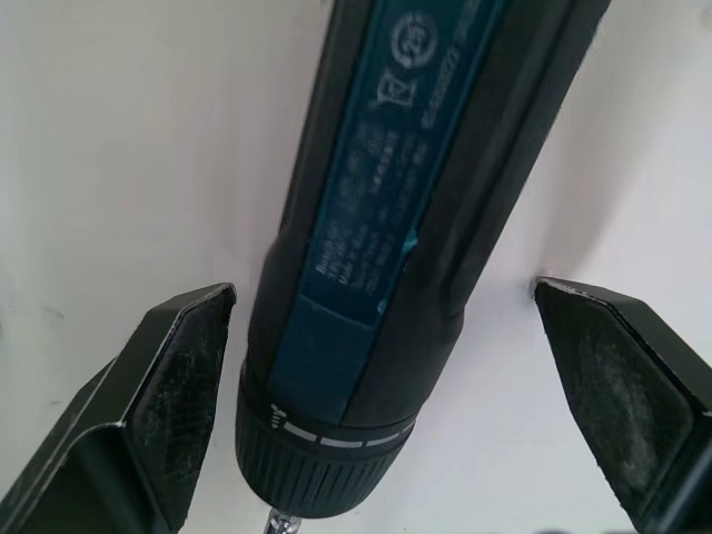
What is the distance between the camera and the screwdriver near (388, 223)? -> Approx. 6.8 cm
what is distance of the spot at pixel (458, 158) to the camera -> Approx. 6.8 cm
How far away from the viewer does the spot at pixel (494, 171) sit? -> Approx. 7.1 cm
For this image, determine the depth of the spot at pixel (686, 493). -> Approx. 5.8 cm
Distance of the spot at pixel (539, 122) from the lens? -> Approx. 7.0 cm
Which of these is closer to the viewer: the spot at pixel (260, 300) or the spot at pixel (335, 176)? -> The spot at pixel (335, 176)
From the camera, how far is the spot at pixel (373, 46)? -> Approx. 6.3 cm
